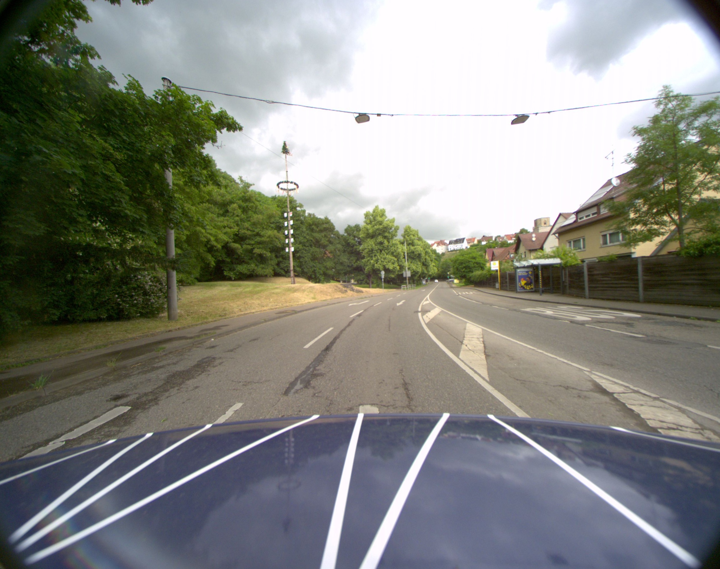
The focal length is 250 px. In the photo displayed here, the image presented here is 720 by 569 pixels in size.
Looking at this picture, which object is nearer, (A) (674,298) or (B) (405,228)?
(A) (674,298)

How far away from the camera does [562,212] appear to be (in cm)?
3905

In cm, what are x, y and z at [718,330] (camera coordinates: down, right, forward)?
(118, 970, 687)

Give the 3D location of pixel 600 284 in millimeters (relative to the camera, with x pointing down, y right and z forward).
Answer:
(-162, 12752, 13466)

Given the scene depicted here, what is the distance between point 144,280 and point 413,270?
51480mm

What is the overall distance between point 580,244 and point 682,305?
74.6 feet

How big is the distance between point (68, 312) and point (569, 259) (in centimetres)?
2448

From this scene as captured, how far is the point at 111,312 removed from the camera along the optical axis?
9.52 m

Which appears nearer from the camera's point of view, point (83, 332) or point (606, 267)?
point (83, 332)

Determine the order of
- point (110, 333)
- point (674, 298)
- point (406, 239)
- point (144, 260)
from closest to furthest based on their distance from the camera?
1. point (144, 260)
2. point (110, 333)
3. point (674, 298)
4. point (406, 239)

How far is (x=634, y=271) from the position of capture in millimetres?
11639

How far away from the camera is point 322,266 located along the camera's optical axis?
199ft

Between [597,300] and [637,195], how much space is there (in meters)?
5.47

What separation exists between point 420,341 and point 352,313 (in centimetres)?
727

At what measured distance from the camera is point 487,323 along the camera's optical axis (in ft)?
32.0

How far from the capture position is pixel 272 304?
17174 mm

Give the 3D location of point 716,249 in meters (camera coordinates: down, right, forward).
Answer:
(-1.29, 12.11, 8.63)

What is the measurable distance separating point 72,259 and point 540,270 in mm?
23468

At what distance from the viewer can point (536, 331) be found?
26.9 feet

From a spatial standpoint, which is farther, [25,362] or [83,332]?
[83,332]

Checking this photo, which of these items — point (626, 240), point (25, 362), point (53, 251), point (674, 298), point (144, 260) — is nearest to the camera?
point (25, 362)

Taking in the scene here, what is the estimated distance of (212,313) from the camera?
12.8m

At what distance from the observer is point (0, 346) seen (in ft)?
20.1
